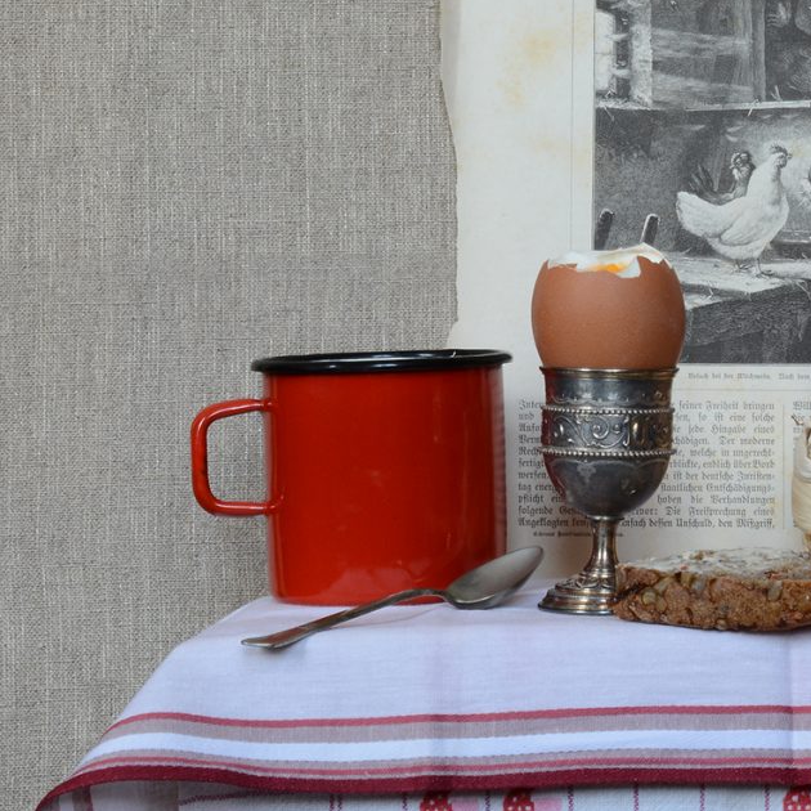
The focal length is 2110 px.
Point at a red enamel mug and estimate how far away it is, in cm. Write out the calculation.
Location: (372, 470)
Edge pixels: (204, 507), (501, 438)
Size in the image = √((501 - 204)² + (507 - 438)²) = 305 px
Actual size ≈ 9.3 cm
Depth = focal length × actual size / size in the image = 2110 × 9.3 / 305 = 64.3 cm
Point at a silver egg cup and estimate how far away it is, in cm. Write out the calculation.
Location: (604, 464)
Edge pixels: (586, 614), (614, 368)
Size in the image = √((614 - 586)² + (614 - 368)²) = 248 px
Actual size ≈ 7.4 cm
Depth = focal length × actual size / size in the image = 2110 × 7.4 / 248 = 63.0 cm
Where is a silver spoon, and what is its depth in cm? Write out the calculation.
Location: (456, 595)
Edge pixels: (245, 643), (543, 555)
Size in the image = √((543 - 245)² + (643 - 555)²) = 311 px
Actual size ≈ 9.3 cm
Depth = focal length × actual size / size in the image = 2110 × 9.3 / 311 = 63.1 cm
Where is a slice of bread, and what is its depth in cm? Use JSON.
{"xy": [736, 590], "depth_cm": 59.3}
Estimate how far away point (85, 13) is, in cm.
76.0
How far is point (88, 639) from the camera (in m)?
0.750
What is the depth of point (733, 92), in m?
0.756
